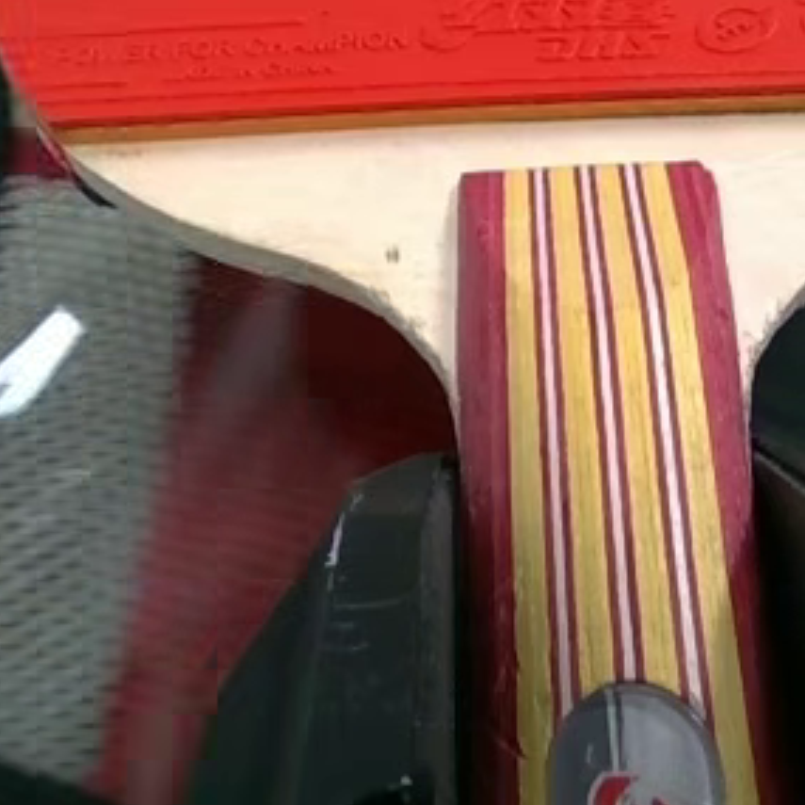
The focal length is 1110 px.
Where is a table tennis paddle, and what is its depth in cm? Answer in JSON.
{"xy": [549, 15], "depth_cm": 10.9}
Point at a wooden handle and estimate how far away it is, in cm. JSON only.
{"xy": [631, 775], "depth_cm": 6.9}
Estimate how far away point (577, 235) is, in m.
0.095
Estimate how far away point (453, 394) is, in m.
0.094
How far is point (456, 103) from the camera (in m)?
0.106
